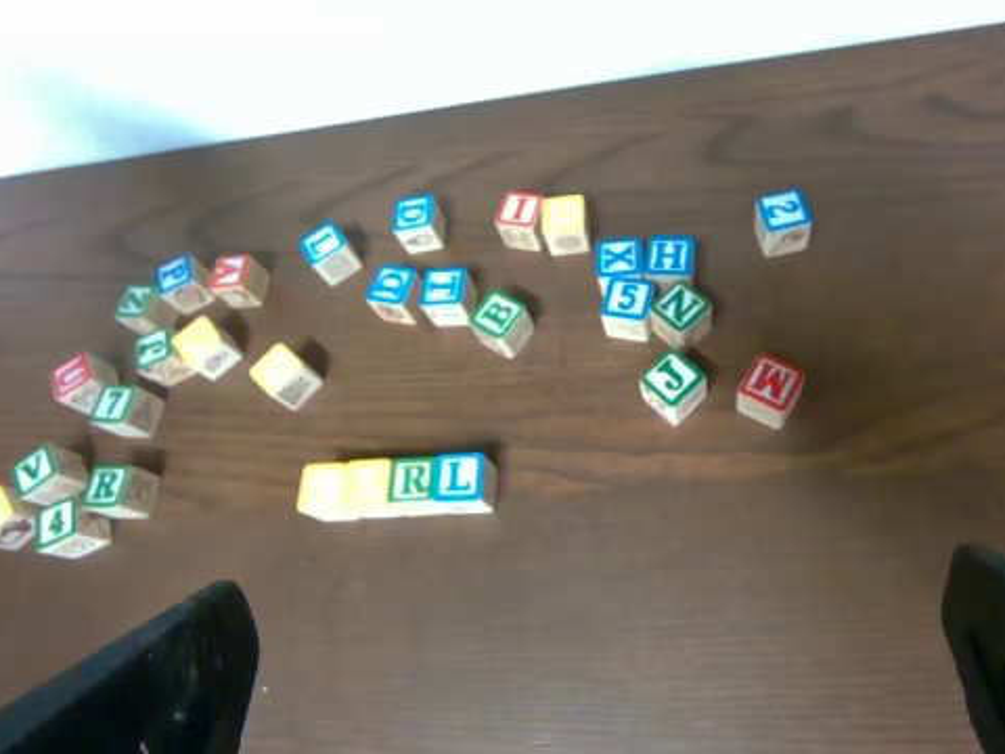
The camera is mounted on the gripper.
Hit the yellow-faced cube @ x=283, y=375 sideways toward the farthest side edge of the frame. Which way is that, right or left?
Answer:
right
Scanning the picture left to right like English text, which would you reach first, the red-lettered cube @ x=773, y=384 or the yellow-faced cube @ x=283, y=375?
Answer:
the yellow-faced cube
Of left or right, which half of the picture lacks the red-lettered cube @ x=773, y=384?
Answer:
left
